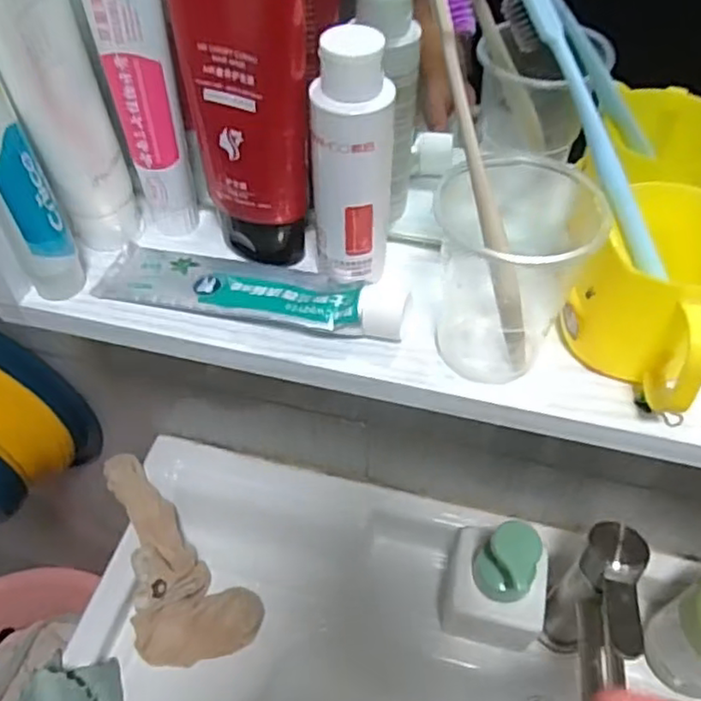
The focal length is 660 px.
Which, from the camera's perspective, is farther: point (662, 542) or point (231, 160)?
point (662, 542)

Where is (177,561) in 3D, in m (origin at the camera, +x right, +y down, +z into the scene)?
(-0.157, 0.192, 0.604)

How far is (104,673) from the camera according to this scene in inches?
21.91

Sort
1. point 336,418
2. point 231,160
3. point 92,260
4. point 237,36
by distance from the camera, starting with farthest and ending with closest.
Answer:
point 336,418
point 92,260
point 231,160
point 237,36

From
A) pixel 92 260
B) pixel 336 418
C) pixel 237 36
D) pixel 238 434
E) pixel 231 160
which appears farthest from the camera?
pixel 238 434

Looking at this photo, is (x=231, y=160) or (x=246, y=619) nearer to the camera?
(x=231, y=160)

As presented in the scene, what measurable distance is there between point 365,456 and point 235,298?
292 mm

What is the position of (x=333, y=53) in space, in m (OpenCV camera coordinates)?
(-0.007, -0.122, 0.273)

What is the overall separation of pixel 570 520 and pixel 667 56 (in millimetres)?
495

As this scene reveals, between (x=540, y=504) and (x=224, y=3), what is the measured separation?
46.5 cm

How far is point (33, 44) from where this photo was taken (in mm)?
297

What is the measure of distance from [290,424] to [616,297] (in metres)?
0.369

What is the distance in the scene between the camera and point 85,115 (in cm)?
33.5

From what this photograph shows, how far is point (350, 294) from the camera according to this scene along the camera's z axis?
1.083 feet

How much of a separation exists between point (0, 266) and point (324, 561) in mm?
404

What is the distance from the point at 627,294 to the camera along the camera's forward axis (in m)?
0.285

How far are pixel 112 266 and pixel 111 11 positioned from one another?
12.9 cm

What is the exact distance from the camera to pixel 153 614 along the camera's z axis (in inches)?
22.82

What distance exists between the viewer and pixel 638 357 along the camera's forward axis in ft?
0.986

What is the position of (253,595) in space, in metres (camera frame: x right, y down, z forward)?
(-0.086, 0.217, 0.589)

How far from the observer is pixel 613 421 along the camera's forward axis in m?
0.307

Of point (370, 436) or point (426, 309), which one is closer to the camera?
point (426, 309)

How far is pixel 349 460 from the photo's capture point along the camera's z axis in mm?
606
